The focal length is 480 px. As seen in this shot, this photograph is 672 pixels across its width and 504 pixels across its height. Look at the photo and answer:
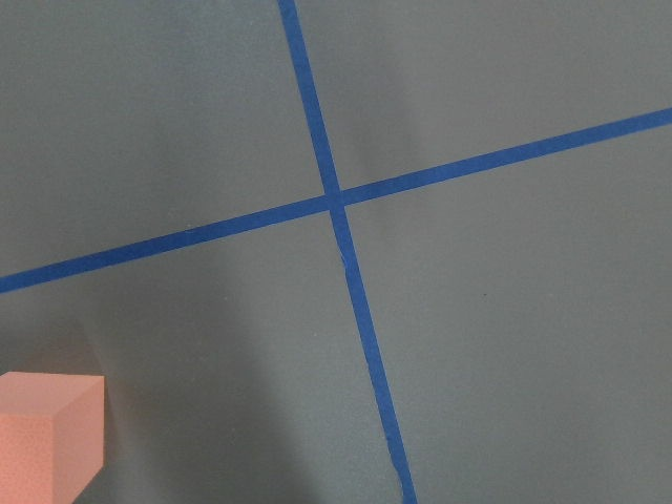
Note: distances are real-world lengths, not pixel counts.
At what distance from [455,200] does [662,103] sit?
0.488 feet

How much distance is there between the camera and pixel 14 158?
300 millimetres

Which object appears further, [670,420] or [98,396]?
[670,420]

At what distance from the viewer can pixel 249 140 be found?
305mm

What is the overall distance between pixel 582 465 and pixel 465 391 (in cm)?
9.8

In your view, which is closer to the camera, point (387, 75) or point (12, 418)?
point (12, 418)

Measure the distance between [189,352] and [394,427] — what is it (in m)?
0.14

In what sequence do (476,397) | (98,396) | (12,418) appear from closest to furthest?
(12,418) < (98,396) < (476,397)

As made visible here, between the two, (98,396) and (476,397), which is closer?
(98,396)

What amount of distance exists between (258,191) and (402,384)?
15.8 cm

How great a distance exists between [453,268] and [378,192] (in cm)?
6.9

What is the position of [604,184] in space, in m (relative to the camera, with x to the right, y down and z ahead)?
(0.175, -0.043, 0.316)

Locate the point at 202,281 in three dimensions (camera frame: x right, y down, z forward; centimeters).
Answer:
(-8.6, 2.0, 31.1)

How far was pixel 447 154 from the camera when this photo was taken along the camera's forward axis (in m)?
0.31

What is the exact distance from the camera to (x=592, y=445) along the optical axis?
33.0 centimetres

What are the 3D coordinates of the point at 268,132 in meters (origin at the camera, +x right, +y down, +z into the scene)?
(-0.043, -0.074, 0.305)

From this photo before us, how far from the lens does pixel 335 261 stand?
31.3 cm

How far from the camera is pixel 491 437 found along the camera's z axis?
326 mm

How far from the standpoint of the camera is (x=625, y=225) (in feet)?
1.04

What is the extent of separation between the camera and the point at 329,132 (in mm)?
306

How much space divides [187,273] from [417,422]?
0.18 m

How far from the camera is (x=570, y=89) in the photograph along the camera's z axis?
1.017 feet

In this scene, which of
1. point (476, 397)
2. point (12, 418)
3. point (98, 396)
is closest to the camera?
point (12, 418)
